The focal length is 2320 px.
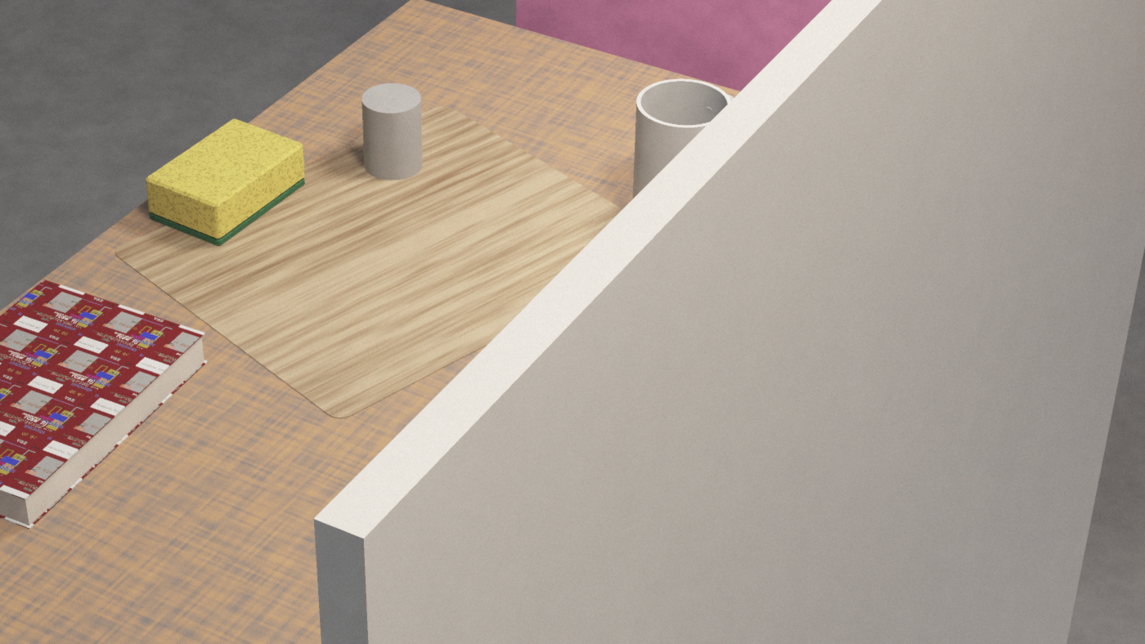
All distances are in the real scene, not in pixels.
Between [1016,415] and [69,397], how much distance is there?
2.159ft

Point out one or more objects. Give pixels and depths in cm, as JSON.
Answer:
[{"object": "sponge", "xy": [226, 181], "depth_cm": 178.5}]

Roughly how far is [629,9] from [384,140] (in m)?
0.50

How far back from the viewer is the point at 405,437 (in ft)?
2.68

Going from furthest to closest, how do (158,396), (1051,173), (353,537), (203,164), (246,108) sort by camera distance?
(246,108) > (203,164) > (158,396) > (1051,173) > (353,537)

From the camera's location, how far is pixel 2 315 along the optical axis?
5.449ft

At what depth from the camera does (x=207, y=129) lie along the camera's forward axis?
10.376ft

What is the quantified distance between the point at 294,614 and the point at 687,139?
491 millimetres

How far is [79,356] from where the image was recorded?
1.62 meters

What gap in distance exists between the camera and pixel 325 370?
5.436ft

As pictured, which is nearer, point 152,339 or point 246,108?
point 152,339

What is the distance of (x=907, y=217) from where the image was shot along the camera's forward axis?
4.060 ft

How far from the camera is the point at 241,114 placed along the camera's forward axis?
319.8 centimetres

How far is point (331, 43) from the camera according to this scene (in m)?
3.36

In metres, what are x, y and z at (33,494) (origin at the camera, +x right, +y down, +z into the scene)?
(-0.350, 0.112, 1.509)

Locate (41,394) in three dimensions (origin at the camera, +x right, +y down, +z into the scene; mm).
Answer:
(-363, 49, 1587)

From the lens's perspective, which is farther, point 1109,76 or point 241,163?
point 241,163

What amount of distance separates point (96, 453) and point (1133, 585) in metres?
1.29
